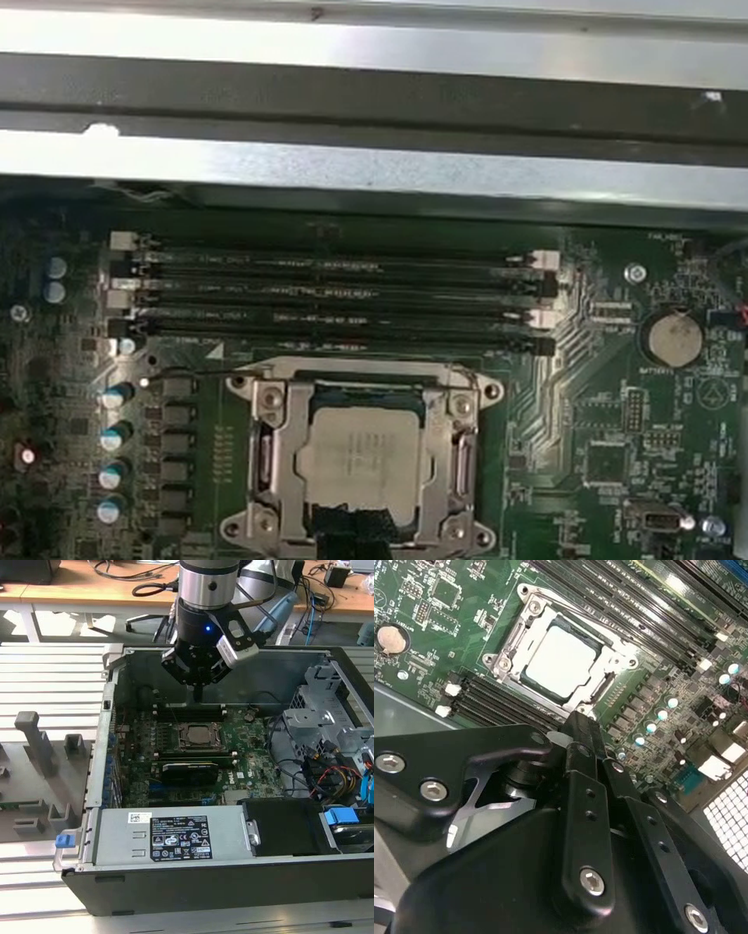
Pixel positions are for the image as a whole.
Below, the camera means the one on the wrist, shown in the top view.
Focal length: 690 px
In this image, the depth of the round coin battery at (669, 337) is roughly 254 mm.
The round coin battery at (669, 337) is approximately 23 mm in width.
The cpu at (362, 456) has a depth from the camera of 251 mm.
